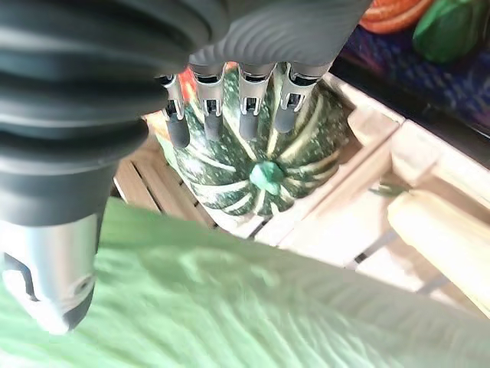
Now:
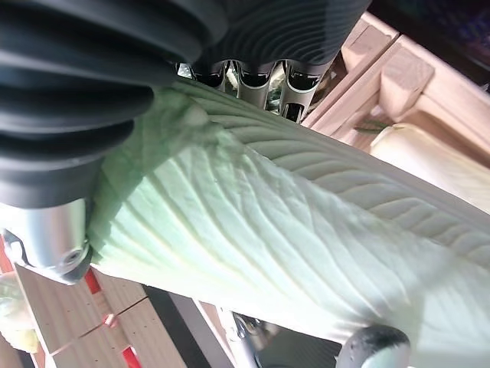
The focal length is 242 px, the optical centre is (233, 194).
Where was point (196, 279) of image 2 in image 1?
out of view
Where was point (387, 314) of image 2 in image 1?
out of view
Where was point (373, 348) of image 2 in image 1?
out of view
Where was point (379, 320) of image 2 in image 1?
out of view
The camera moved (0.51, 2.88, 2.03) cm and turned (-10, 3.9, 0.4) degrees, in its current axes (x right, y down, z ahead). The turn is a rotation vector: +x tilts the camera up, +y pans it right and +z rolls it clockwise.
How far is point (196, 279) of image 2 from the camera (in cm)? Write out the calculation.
Same point in image 1: out of view, so can't triangulate
Depth by eye: about 9.4 cm
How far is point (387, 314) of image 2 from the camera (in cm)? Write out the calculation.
Same point in image 1: out of view, so can't triangulate
Depth by eye: about 8.9 cm
